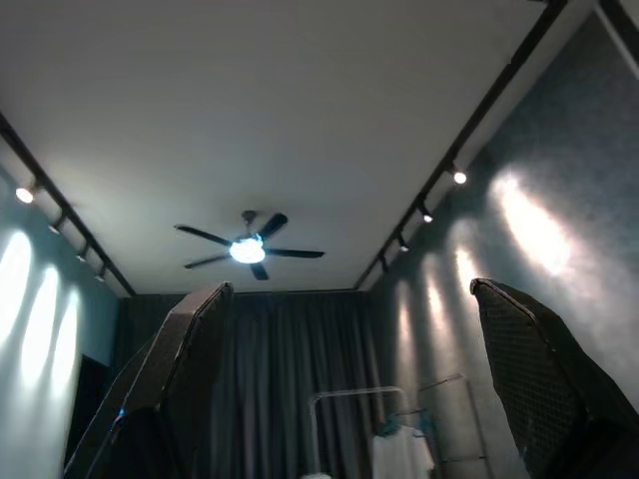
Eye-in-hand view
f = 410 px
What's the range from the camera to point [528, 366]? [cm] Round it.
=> 8 centimeters
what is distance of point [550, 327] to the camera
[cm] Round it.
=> 8 centimeters
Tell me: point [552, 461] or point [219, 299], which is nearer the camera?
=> point [552, 461]
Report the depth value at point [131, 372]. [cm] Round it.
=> 7 centimeters
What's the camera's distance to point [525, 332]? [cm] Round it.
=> 9 centimeters
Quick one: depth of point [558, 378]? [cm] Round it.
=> 8 centimeters
